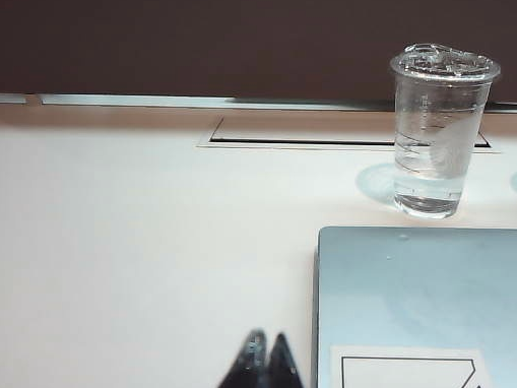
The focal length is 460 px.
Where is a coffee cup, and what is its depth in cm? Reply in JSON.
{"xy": [443, 132], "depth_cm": 40.7}
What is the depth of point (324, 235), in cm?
39.3
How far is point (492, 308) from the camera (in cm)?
31.6
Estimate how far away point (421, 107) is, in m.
0.40
